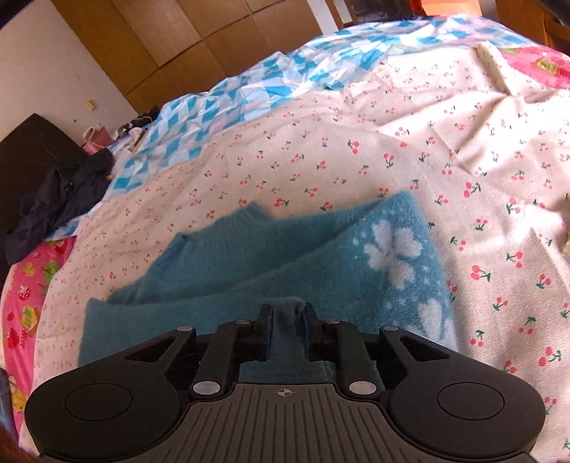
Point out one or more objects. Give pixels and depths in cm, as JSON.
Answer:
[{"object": "teal sweater", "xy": [228, 278], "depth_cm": 25.0}, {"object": "cherry-print sheet", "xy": [356, 160], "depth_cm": 28.0}]

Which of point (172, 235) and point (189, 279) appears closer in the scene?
point (189, 279)

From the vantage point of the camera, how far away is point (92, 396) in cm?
4.3

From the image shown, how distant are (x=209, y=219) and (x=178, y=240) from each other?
50mm

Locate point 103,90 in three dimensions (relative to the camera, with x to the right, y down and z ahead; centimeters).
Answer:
(-145.7, -124.3, 147.0)

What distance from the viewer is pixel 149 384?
2.10 inches

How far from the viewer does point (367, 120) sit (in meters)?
0.343

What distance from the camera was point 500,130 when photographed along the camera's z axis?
200 millimetres

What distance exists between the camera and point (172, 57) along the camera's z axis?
60.83 inches

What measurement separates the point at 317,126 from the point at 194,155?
1.066 feet

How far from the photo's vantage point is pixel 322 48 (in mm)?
654

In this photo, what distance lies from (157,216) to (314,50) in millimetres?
693

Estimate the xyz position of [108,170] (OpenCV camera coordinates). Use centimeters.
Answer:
(-67.8, -28.9, 82.6)

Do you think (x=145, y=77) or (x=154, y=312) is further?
(x=145, y=77)

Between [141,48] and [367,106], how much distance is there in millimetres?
2112

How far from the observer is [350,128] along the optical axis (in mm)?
292

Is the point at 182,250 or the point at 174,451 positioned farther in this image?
the point at 182,250

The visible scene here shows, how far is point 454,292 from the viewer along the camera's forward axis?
0.162 meters
